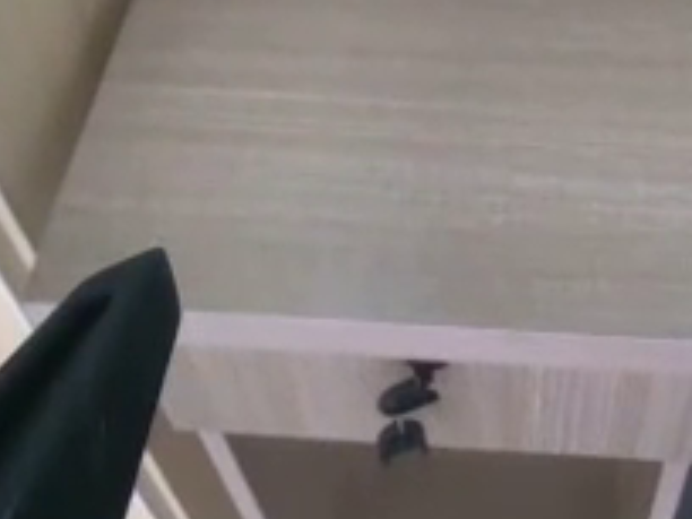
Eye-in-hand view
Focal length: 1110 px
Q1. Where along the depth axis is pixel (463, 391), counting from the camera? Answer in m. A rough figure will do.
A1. 0.54 metres.

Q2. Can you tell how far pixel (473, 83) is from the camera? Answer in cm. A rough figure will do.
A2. 57 centimetres.

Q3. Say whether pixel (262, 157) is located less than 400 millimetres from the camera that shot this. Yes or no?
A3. No.

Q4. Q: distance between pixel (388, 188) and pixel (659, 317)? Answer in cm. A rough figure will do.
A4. 14 centimetres.

